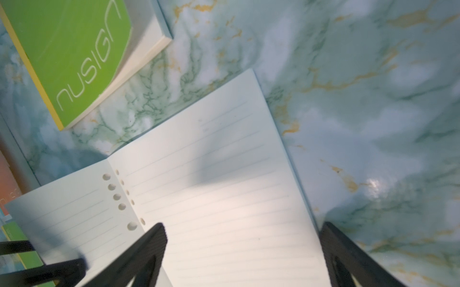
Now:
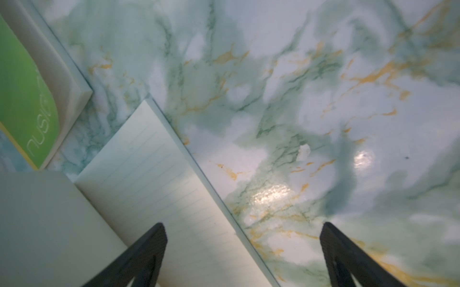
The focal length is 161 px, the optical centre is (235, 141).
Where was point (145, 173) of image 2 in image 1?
[216, 159]
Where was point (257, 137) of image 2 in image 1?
[417, 141]
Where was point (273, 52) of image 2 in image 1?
out of view
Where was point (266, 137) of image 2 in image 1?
[433, 144]
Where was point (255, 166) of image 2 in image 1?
[395, 181]
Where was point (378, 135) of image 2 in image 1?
out of view
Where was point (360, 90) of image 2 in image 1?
out of view
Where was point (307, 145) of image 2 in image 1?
out of view
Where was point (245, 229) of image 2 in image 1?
hidden
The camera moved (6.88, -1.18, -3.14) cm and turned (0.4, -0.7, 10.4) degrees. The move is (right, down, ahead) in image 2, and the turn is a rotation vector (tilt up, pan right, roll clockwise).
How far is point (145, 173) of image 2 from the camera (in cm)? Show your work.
Same point in image 1: (216, 159)
Lens distortion: small
Without the rotation = (216, 159) rotated by (-0.4, 0.7, -10.4) degrees = (222, 163)
Disparity in x = 222 − 145 = 77 px
Pixels from centre = 222 − 235 = -13 px
Depth = (focal length × move right − pixels from centre × move ahead) ÷ disparity = (161 × 6.88 − (-13) × (-3.14)) ÷ 77 = (1107.68 − 40.82) ÷ 77 = 1066.86 ÷ 77 = 13.9 cm
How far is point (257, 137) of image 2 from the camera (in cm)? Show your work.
Same point in image 1: (417, 141)
Lens distortion: small
Without the rotation = (417, 141) rotated by (-0.4, 0.7, -10.4) degrees = (418, 109)
Disparity in x = 418 − 257 = 161 px
Pixels from centre = 418 − 235 = 183 px
Depth = (focal length × move right − pixels from centre × move ahead) ÷ disparity = (161 × 6.88 − 183 × (-3.14)) ÷ 161 = (1107.68 − (-574.62)) ÷ 161 = 1682.3 ÷ 161 = 10.4 cm
